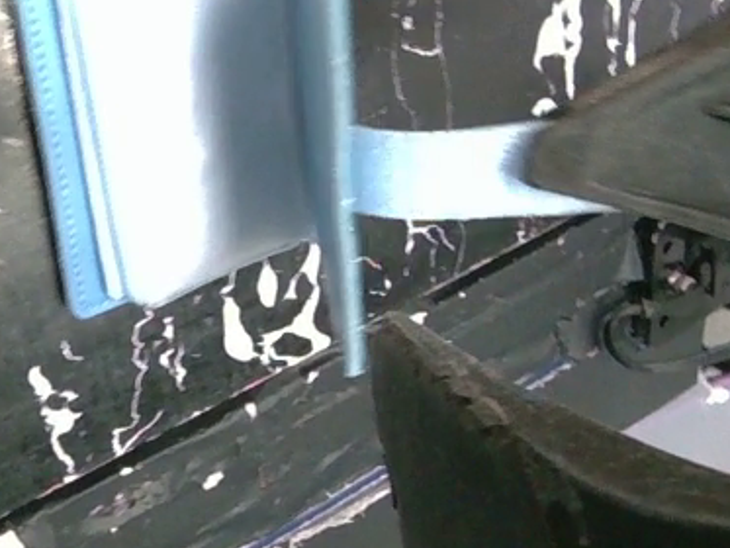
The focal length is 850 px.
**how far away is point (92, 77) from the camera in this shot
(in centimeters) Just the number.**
21.2

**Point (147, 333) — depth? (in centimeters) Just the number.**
25.8

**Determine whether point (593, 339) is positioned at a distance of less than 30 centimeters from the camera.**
no

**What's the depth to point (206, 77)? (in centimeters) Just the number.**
23.3

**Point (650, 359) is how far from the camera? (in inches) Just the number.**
17.1

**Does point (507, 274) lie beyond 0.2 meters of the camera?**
yes

